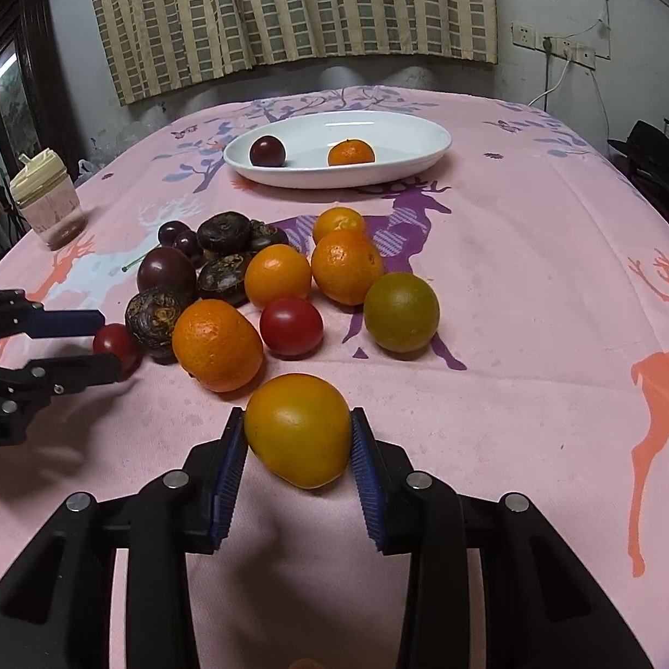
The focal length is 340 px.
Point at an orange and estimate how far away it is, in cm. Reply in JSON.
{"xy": [216, 343], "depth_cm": 14.0}
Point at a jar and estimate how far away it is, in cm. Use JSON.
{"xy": [44, 194], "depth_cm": 29.3}
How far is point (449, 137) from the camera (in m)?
0.283
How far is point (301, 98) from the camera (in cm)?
60.6
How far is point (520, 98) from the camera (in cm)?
75.0
